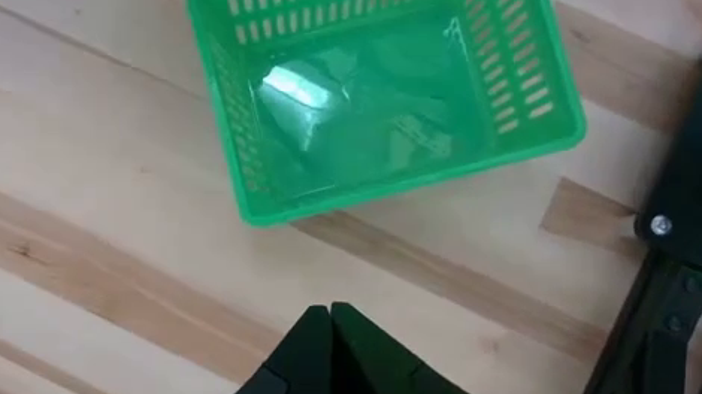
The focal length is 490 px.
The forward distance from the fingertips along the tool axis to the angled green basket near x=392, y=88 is 17.9 cm.
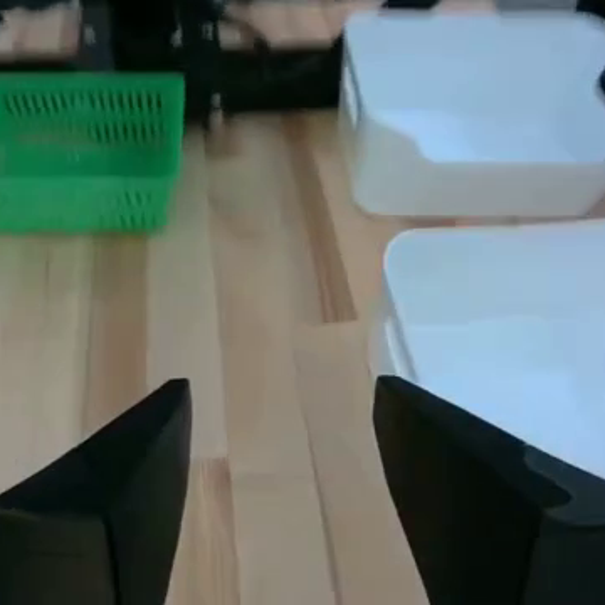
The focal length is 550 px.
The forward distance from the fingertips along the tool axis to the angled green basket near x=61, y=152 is 36.3 cm.
